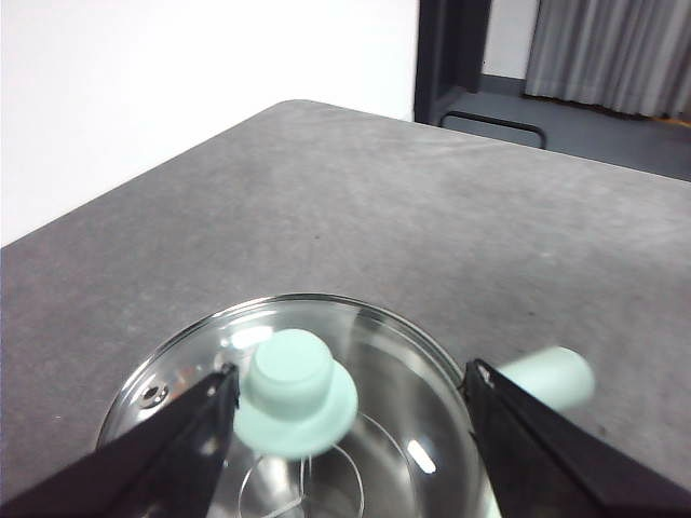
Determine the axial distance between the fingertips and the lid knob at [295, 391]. Estimated 4.1 cm.
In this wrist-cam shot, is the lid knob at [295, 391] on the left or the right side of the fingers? Looks like left.
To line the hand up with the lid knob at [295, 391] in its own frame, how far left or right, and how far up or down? You'd move 2.1 cm to the left and 3.3 cm down.
